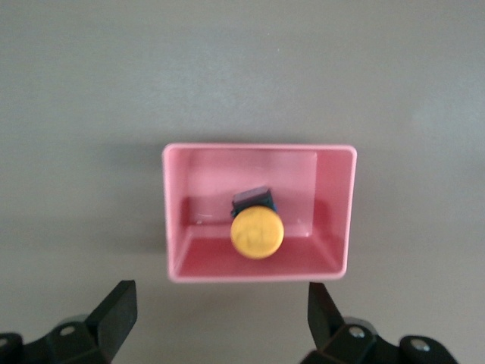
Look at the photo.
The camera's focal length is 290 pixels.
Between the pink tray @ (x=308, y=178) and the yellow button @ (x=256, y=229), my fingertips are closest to the yellow button.
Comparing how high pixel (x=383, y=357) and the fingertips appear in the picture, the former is lower.
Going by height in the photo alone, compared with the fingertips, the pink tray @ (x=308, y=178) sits higher.
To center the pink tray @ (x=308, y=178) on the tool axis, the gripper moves 7.6 cm right and 4.9 cm up.
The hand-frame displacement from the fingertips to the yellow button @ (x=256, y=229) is 2.0 cm right, 2.0 cm up and 5.3 cm forward.
